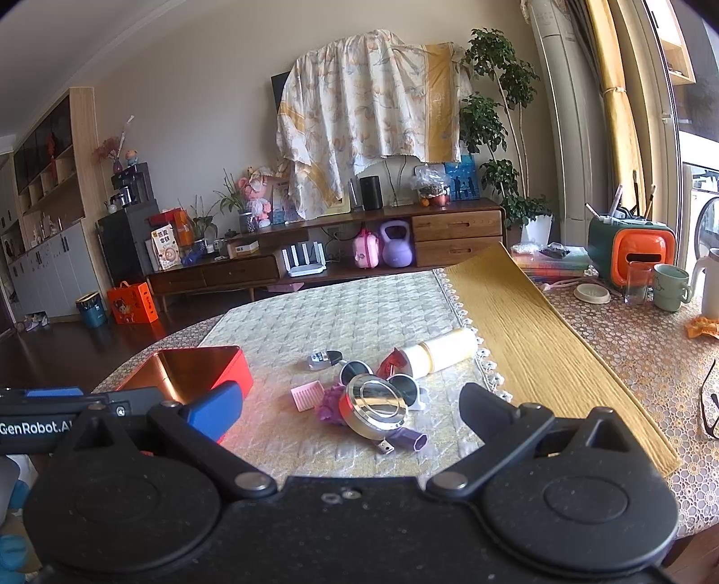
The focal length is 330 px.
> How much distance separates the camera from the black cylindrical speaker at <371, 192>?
Approximately 198 centimeters.
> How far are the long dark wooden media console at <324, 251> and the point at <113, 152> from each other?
Approximately 209 centimeters.
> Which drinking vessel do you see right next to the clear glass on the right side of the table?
A pale green mug is right next to the clear glass.
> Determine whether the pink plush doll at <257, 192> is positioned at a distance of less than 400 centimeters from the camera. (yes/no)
Yes.
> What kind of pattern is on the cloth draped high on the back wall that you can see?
It has a flowery, leafy print on a pale background.
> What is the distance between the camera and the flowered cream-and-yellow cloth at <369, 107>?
Approximately 172 centimeters.
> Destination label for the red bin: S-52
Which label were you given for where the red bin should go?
S-52
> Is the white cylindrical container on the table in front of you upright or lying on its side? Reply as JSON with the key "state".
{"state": "lying on its side"}
